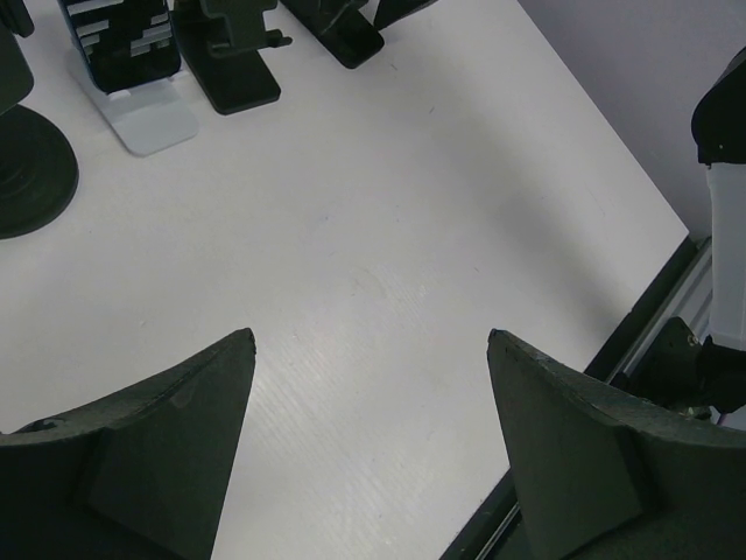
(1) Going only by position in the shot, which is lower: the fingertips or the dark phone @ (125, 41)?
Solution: The fingertips are lower in the shot.
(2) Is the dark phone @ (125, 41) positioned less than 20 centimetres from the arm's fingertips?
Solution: No
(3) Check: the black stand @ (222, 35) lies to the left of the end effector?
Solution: Yes
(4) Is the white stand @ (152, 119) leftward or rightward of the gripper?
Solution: Left, as far as I can tell.
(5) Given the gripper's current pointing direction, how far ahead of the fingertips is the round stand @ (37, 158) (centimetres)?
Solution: 21 centimetres or so.
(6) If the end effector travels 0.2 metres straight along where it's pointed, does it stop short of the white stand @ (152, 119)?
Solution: Yes
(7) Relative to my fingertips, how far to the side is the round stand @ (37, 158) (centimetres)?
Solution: 25 centimetres left.
